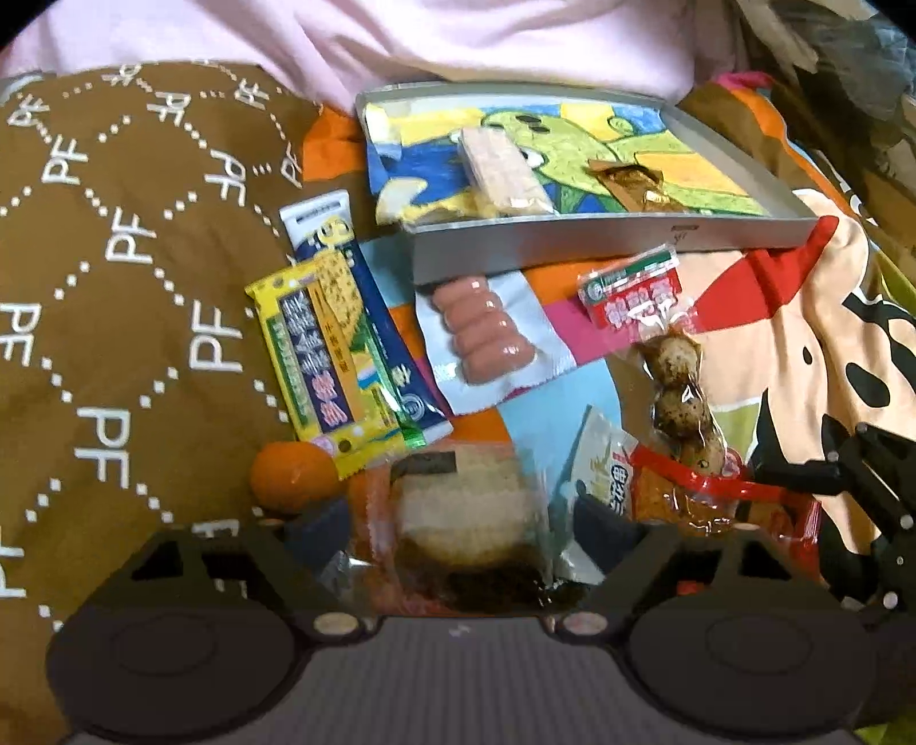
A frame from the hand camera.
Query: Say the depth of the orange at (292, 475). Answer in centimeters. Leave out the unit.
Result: 15.2
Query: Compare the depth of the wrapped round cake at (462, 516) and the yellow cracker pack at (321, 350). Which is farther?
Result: yellow cracker pack
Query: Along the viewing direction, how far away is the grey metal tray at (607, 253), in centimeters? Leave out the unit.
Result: 22.4
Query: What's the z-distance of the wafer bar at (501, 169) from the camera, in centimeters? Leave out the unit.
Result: 22.4
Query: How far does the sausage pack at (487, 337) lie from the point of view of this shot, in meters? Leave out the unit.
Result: 0.207
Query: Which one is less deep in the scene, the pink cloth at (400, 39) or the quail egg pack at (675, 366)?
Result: quail egg pack
